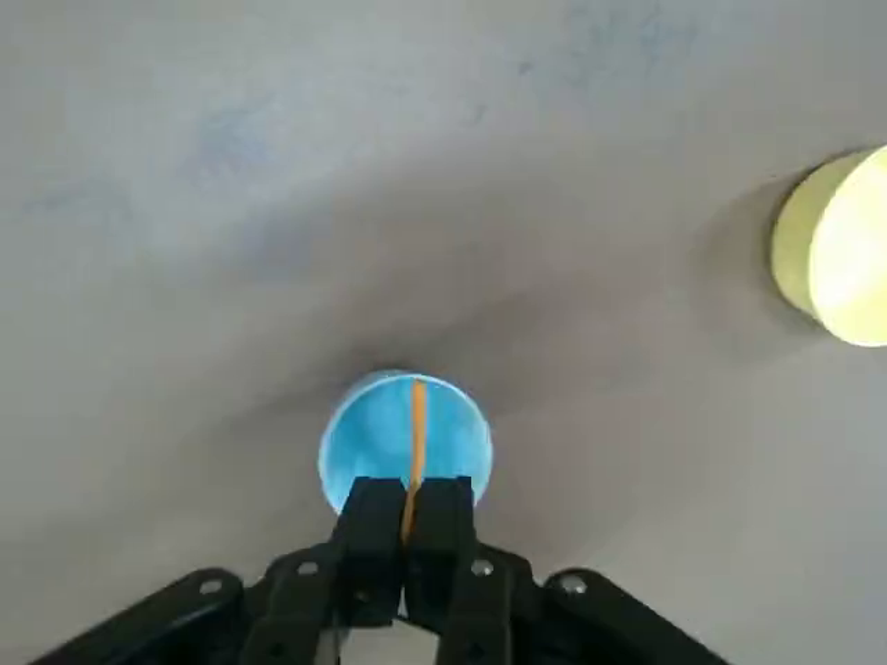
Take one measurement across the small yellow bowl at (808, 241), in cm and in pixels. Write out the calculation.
Real size ≈ 9.6 cm
Edges: (828, 164), (828, 331)
Apparent size = 331 - 164 = 167 px
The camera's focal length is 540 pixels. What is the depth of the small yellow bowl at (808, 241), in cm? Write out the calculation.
Depth = focal length * real size / apparent size = 540 * 9.6 / 167 = 31.0 cm
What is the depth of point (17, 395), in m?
0.280
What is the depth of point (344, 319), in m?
0.299
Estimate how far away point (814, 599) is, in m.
0.439
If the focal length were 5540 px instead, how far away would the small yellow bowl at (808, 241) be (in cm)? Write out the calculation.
Depth = focal length * real size / apparent size = 5540 * 9.6 / 167 = 318.5 cm
